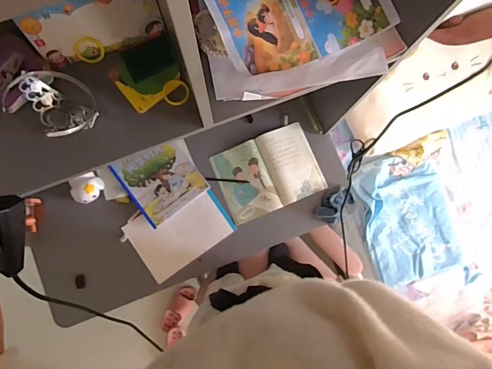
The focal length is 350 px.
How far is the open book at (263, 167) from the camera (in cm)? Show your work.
Endpoints: (222, 194), (314, 155)
Actual size ≈ 31.6 cm
Size in the image = √((314 - 222)² + (194 - 155)²) = 100 px
Depth = focal length × actual size / size in the image = 350 × 31.6 / 100 = 110.6 cm
